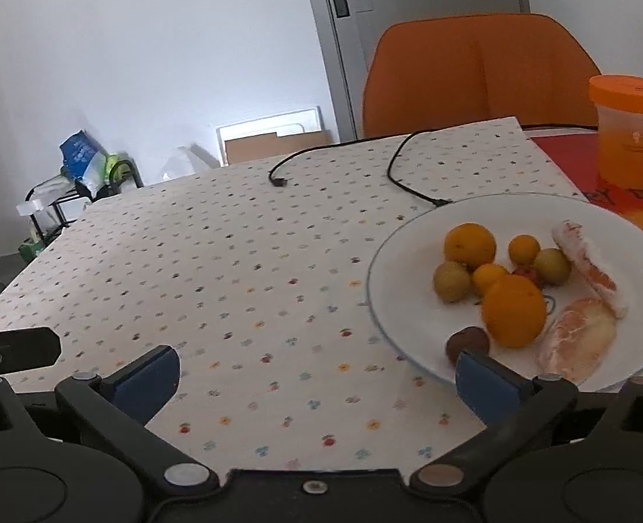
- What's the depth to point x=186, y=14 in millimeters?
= 1521
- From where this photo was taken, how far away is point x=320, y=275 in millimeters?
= 347
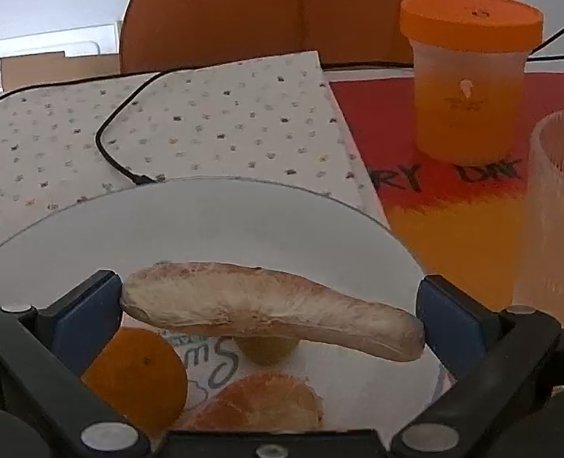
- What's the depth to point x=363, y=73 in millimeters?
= 524
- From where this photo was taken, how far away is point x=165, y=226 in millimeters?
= 273
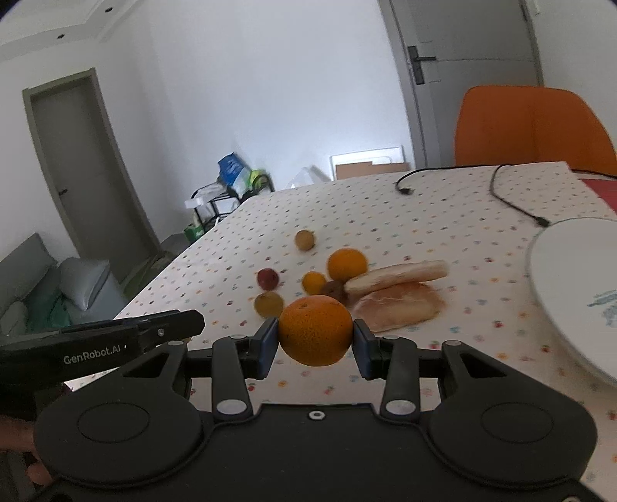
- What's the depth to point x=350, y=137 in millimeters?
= 1628
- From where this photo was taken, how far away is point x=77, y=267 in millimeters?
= 1268
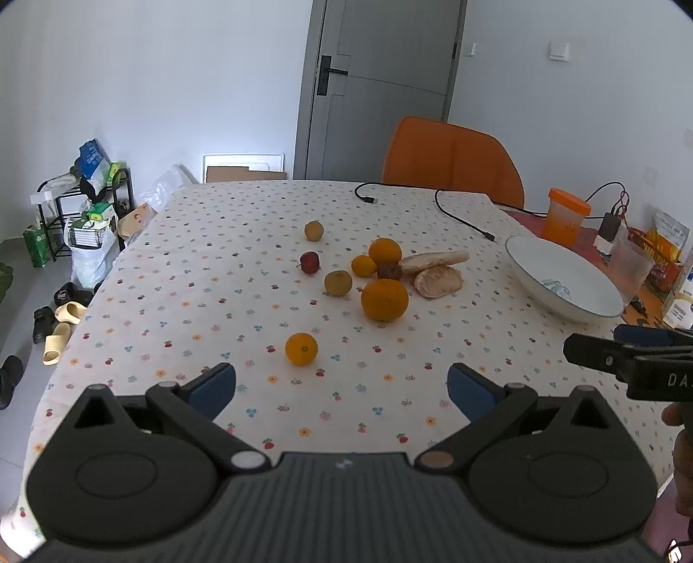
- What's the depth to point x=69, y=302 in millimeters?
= 1113
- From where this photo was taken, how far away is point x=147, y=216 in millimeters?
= 1487
